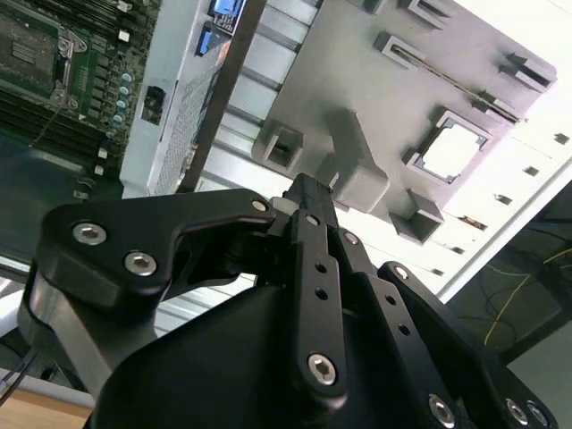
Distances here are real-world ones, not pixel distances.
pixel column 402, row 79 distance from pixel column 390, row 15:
55 millimeters.
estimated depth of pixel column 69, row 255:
65 millimeters.
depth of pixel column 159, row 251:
76 millimeters.
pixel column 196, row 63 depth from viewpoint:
203 millimeters.
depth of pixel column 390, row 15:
299 millimeters.
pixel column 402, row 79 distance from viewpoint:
326 millimeters.
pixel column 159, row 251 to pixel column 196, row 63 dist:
160 millimeters.
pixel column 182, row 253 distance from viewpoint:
93 millimeters.
